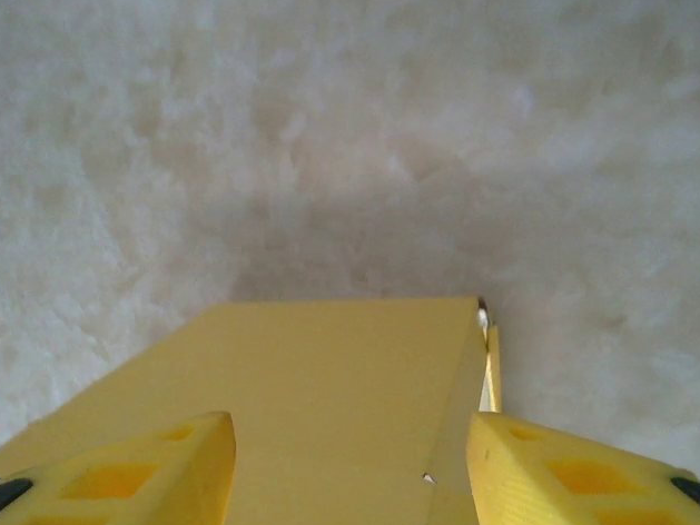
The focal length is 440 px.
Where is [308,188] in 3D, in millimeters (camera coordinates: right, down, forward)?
(-30, -54, 321)

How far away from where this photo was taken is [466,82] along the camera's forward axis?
27.7cm

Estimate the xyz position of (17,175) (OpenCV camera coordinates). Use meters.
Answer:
(-0.359, -0.094, 0.467)

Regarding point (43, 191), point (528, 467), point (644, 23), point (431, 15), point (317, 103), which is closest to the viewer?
point (528, 467)

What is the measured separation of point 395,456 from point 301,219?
0.681 ft

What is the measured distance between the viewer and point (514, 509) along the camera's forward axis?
0.228ft

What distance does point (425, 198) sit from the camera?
0.938ft

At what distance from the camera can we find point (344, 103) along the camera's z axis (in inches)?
12.27

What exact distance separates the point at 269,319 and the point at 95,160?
27.4cm

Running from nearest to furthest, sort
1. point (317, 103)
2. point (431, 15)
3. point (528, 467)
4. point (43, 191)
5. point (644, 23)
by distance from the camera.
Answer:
point (528, 467), point (644, 23), point (431, 15), point (317, 103), point (43, 191)

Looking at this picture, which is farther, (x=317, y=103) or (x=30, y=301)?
(x=30, y=301)

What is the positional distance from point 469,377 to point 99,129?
40.7 cm

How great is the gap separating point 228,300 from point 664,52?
32.2 centimetres

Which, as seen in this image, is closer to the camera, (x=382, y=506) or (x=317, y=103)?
(x=382, y=506)

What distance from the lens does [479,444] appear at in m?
0.086

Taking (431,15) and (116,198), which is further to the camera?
(116,198)

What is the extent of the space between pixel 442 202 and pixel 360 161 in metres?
0.066

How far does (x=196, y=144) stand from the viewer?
366 mm

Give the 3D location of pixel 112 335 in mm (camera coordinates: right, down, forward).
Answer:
(-219, 67, 400)

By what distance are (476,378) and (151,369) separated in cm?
17.5

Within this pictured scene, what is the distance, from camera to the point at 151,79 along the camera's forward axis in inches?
15.33

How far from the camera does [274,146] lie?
1.097 ft

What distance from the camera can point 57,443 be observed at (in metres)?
0.193
